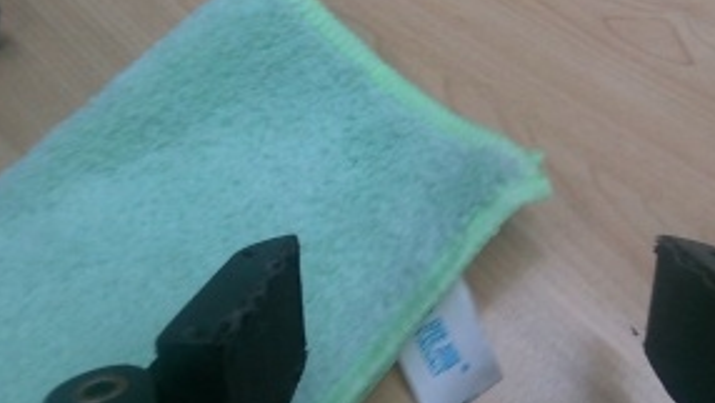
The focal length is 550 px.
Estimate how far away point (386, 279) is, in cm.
13.3
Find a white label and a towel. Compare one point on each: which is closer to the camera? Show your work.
White label: at (451, 366), depth: about 12.9 cm
Towel: at (258, 136), depth: about 15.2 cm
Comparison: 12.9 < 15.2
Closer to the camera: white label
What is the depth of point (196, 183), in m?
0.151
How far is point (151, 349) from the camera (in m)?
0.118
